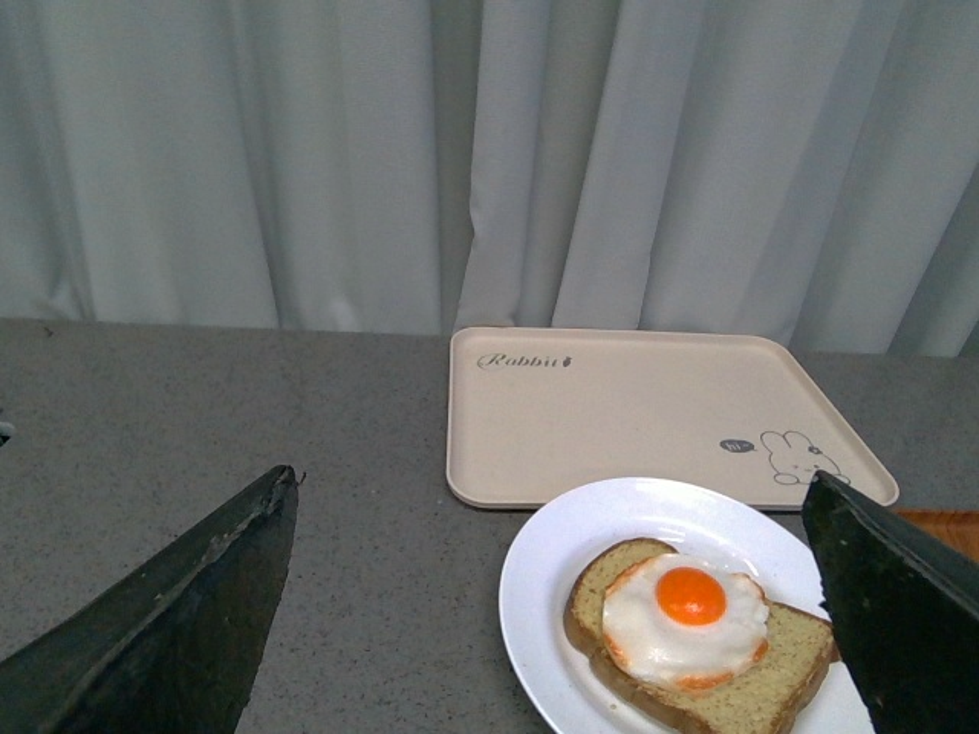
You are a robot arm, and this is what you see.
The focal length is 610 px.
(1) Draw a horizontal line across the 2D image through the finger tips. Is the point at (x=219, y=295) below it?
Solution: no
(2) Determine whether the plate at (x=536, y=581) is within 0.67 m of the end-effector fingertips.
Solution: yes
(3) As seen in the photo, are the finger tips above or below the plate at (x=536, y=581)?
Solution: above
